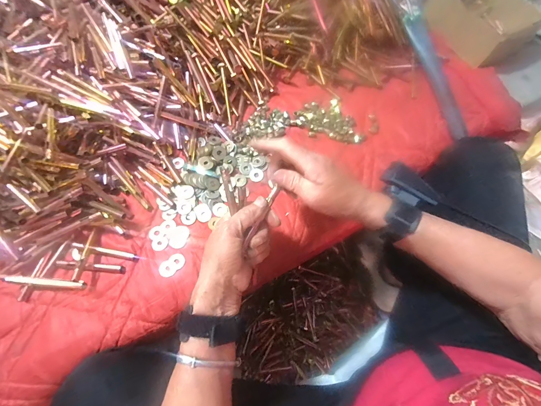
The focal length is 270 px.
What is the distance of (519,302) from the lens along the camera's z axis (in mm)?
286

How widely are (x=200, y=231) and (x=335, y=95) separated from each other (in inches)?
13.84

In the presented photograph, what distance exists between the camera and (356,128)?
19.02 inches

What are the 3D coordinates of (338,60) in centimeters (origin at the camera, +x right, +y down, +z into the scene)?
(13.3, -27.9, 53.0)

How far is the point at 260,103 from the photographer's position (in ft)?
1.621

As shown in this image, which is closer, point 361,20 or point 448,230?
point 448,230

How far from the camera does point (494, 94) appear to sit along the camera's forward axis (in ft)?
1.656

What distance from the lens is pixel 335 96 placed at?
1.683ft

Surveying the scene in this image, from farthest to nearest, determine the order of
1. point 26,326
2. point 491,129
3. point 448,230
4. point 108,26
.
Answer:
point 491,129, point 108,26, point 26,326, point 448,230

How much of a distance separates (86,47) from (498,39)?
71.5 cm

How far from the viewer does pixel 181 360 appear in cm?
27.2

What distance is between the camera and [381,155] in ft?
1.496

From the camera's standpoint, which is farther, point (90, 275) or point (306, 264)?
point (306, 264)

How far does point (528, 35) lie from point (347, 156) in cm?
44.9

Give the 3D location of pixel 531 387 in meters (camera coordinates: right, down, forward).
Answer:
(0.220, 0.156, 0.229)

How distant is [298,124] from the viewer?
482mm

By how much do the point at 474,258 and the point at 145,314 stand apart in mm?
397

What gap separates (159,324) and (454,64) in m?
0.682

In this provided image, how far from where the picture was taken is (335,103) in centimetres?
50.6

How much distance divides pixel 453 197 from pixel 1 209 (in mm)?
688

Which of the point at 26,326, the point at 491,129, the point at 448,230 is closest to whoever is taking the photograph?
the point at 448,230

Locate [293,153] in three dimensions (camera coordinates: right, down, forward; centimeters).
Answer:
(2.6, -5.5, 30.4)
